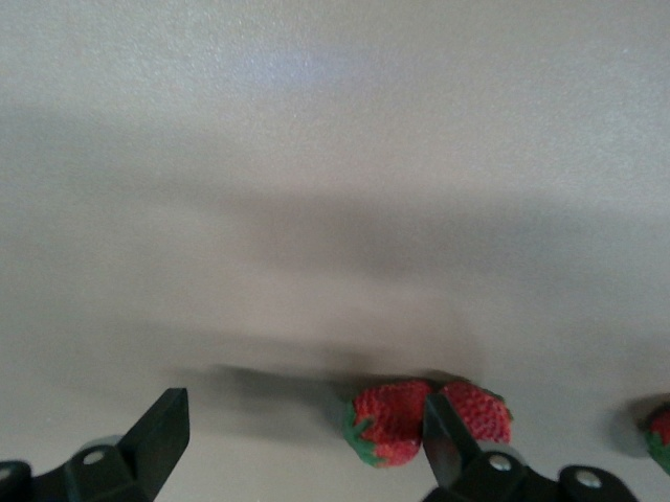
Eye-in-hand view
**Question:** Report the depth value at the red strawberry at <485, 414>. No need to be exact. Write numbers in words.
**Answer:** Six inches

